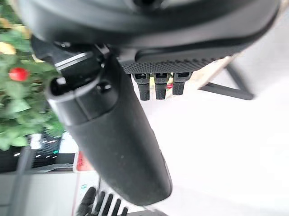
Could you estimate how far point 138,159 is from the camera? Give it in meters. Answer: 0.076
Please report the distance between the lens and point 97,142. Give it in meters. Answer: 0.065
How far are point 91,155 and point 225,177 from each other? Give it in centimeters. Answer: 89.7
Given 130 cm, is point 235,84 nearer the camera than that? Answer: Yes.
